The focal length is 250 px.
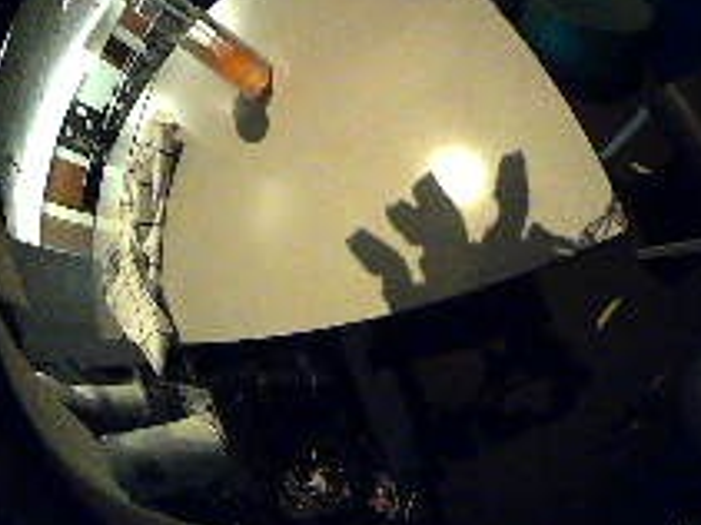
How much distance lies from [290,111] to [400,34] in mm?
118

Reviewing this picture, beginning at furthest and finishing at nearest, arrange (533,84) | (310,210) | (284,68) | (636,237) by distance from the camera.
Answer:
(636,237) > (284,68) > (310,210) > (533,84)

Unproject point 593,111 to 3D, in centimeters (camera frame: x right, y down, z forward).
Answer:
(85.4, -53.4, 50.2)

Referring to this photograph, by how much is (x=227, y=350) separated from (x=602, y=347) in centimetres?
120.3

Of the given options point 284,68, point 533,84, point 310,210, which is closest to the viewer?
point 533,84

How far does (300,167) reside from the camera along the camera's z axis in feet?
0.635

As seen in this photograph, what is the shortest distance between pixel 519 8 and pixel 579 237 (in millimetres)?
1116

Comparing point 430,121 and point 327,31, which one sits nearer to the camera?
point 430,121

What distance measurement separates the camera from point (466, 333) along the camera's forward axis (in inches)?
30.31

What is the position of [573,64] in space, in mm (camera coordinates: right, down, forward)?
(708, -659, 433)

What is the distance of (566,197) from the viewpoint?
0.316ft

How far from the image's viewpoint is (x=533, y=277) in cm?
65.8

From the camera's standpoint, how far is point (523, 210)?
110mm

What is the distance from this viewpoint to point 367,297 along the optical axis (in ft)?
0.525

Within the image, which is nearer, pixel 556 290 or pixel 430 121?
pixel 430 121

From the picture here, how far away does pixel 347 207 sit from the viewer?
0.169 meters

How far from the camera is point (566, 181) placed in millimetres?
96

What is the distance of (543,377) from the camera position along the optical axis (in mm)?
642

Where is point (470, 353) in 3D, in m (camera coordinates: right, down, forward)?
(0.376, 0.323, 0.764)

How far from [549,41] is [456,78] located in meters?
0.882

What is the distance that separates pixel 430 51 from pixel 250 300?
0.807 ft

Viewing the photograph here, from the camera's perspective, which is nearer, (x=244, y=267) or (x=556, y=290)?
(x=244, y=267)

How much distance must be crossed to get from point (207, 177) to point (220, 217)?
0.066 m
